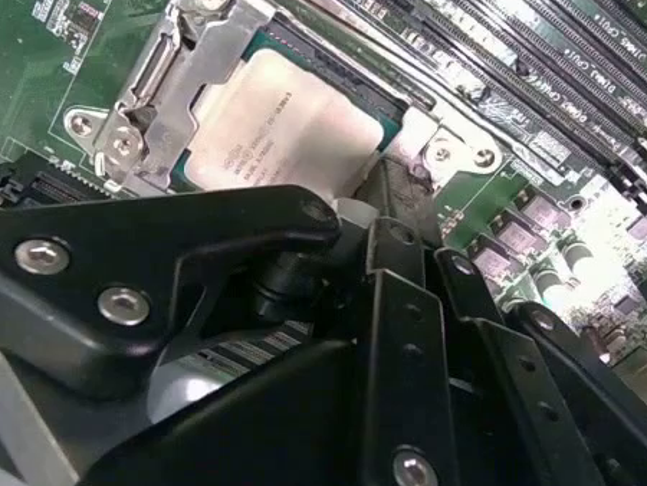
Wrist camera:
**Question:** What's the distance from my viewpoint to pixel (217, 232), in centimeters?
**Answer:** 9.4

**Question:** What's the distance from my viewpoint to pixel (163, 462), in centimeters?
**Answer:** 6.1

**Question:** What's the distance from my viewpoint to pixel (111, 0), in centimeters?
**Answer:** 13.9

